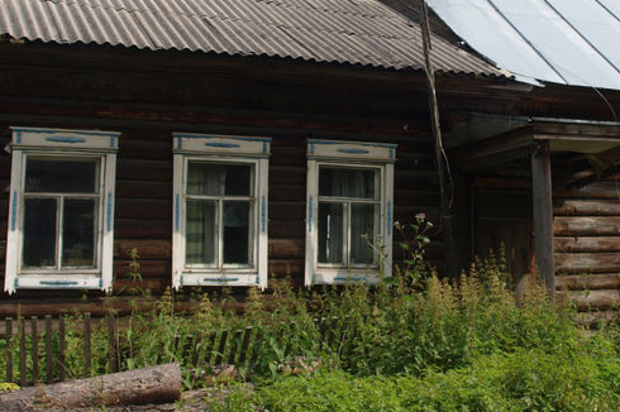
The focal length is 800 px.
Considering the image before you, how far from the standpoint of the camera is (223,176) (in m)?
9.71

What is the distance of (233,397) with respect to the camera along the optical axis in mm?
5859

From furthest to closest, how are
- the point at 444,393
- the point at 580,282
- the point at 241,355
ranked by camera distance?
the point at 580,282
the point at 241,355
the point at 444,393

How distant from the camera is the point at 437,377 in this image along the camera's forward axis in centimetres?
628

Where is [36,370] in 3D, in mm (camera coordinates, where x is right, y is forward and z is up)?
(-2212, 6812, -1346)

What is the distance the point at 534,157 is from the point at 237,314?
12.6 feet

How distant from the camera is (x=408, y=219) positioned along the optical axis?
10204 mm

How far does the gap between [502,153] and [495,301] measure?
88.4 inches

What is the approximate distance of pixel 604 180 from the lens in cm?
1133

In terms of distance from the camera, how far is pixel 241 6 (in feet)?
36.7

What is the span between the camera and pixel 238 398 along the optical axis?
5.84 meters

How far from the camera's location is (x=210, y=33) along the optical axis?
376 inches

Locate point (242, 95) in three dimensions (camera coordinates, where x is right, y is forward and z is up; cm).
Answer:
(-79, 968, 132)

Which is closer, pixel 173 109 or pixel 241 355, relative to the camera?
pixel 241 355

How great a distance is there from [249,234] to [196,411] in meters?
3.76

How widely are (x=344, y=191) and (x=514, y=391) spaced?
14.2ft

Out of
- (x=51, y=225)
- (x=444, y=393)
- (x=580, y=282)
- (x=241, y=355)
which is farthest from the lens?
(x=580, y=282)

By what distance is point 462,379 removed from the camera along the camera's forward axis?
20.3ft

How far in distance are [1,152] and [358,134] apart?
4.06m

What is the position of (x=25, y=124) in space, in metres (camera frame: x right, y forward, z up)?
(-3.05, 9.08, 0.88)

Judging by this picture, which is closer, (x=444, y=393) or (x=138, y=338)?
(x=444, y=393)

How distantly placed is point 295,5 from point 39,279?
547cm

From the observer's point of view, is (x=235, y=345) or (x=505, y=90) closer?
(x=235, y=345)
